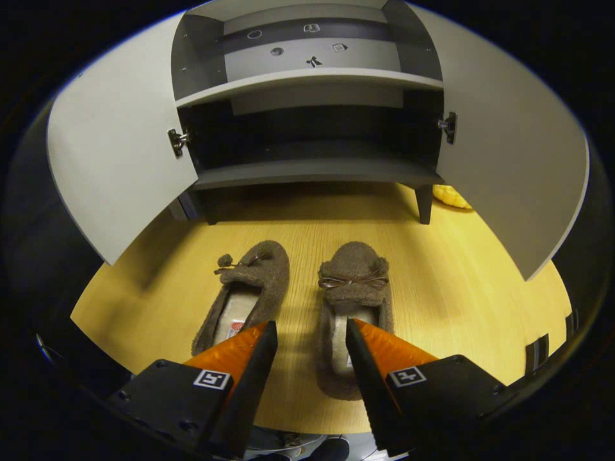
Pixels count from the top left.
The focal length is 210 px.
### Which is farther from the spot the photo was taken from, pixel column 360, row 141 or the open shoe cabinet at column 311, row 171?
Pixel column 360, row 141, by depth.

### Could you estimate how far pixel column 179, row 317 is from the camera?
Around 25.6 centimetres.

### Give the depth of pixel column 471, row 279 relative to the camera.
It's roughly 25.2 centimetres from the lens.

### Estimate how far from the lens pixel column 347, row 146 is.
47.7 centimetres or so.

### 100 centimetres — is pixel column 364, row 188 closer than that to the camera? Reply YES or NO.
YES

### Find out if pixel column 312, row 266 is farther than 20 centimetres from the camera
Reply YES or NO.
YES

